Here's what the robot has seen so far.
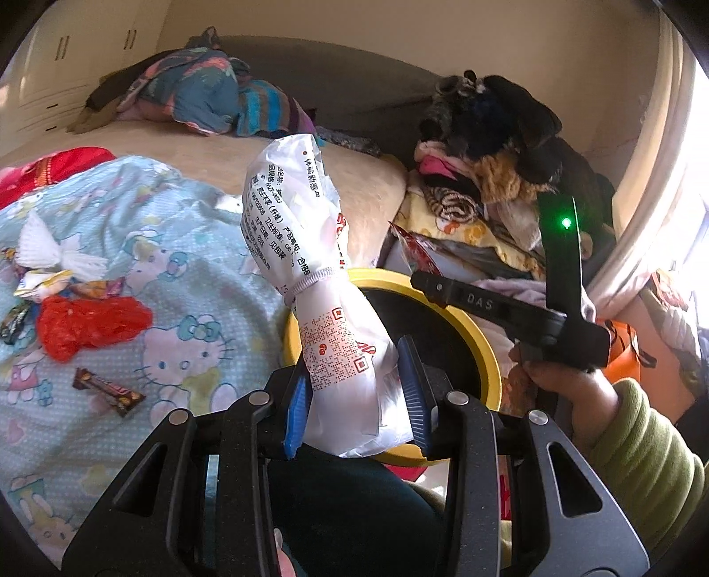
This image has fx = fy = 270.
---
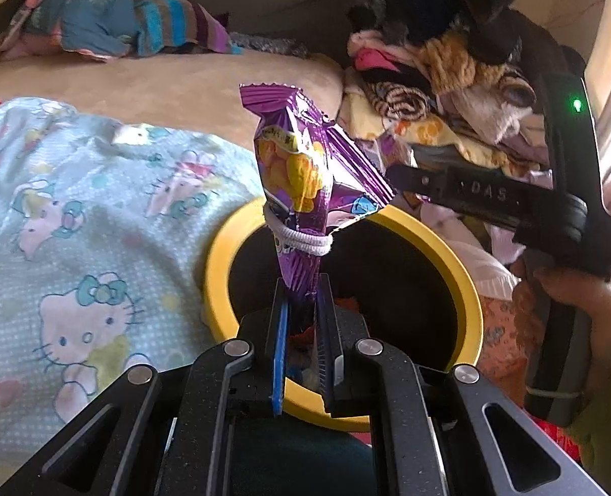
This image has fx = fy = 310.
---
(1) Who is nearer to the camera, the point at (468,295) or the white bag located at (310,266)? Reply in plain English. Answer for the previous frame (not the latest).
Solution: In the comparison between the point at (468,295) and the white bag located at (310,266), the closer to the camera is the white bag located at (310,266).
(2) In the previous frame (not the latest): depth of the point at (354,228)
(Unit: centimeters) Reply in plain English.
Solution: As far as I can tell, the point at (354,228) is 60 cm from the camera.
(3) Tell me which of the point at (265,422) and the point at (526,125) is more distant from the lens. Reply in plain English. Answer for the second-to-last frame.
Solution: Of the point at (265,422) and the point at (526,125), the more remote from the camera is the point at (526,125).
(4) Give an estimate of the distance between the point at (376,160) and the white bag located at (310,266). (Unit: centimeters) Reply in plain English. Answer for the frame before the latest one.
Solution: The direct distance between the point at (376,160) and the white bag located at (310,266) works out to 120 cm.
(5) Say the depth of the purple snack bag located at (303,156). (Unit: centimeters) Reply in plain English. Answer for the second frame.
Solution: The camera's distance to the purple snack bag located at (303,156) comes out to 8 cm.
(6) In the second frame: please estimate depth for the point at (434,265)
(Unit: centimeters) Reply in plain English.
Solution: From the lens, the point at (434,265) is about 35 cm away.
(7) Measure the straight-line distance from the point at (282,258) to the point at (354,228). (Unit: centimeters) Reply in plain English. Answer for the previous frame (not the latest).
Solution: distance from the point at (282,258) to the point at (354,228) is roughly 49 cm
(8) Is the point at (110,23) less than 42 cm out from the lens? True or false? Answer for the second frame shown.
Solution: false
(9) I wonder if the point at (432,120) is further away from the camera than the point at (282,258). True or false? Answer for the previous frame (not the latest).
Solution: true
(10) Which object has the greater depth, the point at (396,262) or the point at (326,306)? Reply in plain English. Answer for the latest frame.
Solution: Measured from the camera, the farther of the point at (396,262) and the point at (326,306) is the point at (396,262).
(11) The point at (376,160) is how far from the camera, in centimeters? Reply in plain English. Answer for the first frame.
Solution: The point at (376,160) is at a depth of 118 cm.
